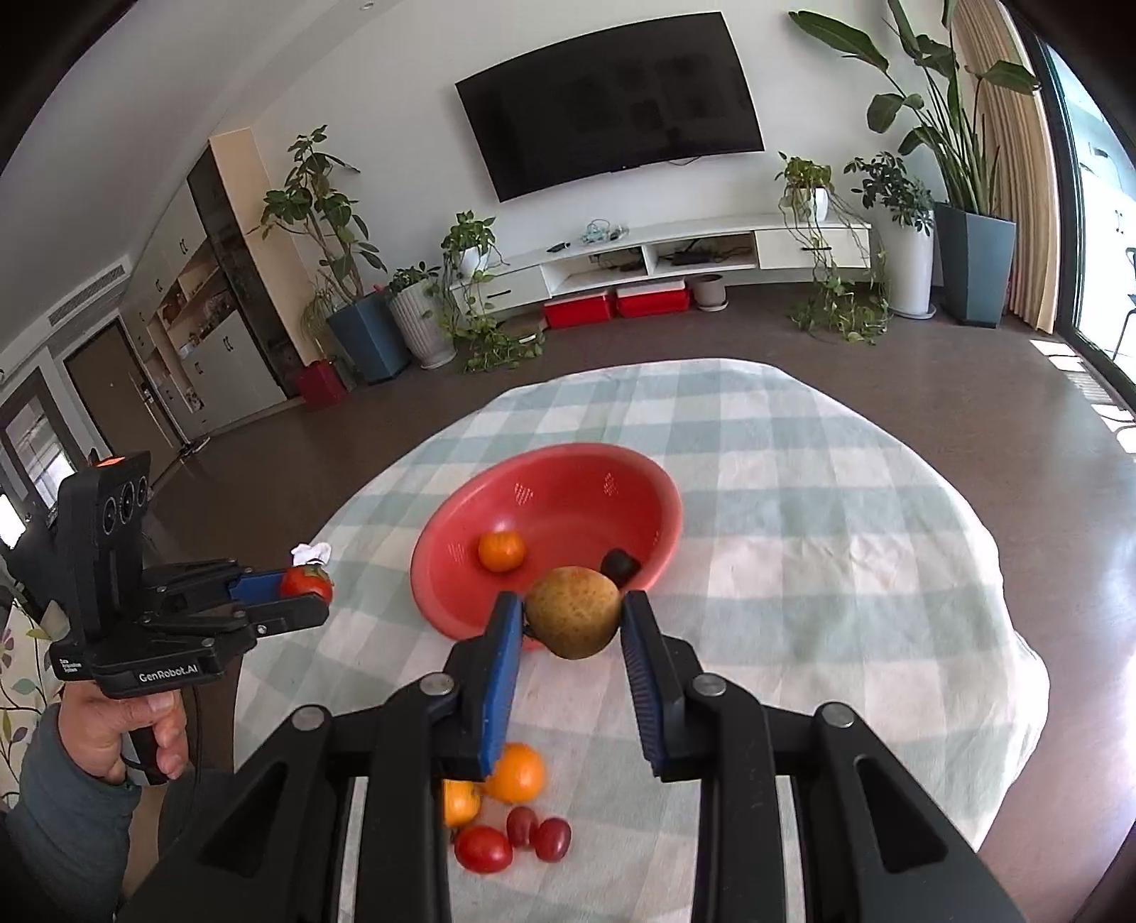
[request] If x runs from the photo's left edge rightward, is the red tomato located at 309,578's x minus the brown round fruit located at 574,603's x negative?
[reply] yes
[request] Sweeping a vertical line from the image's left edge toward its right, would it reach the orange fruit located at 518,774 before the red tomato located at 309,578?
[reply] no
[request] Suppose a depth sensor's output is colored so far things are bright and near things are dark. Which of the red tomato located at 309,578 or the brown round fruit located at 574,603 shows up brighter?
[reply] the red tomato
